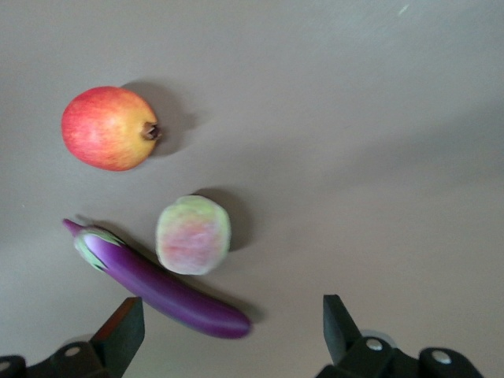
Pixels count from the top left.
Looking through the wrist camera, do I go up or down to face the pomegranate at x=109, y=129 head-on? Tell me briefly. Up from the camera's view.
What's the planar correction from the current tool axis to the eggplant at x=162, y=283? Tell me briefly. You'd move 8.7 cm to the left and 6.2 cm down.
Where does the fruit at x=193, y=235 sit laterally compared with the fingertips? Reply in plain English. 4.3 cm to the left to line up with the fruit at x=193, y=235.
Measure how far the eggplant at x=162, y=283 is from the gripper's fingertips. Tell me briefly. My estimate: 19.5 cm.
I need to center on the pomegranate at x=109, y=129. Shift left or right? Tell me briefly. Left for the pomegranate at x=109, y=129.
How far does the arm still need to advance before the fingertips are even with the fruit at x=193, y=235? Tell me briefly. Still 11.4 cm.
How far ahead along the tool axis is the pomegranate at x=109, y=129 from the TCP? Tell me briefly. 9.5 cm from the fingertips.
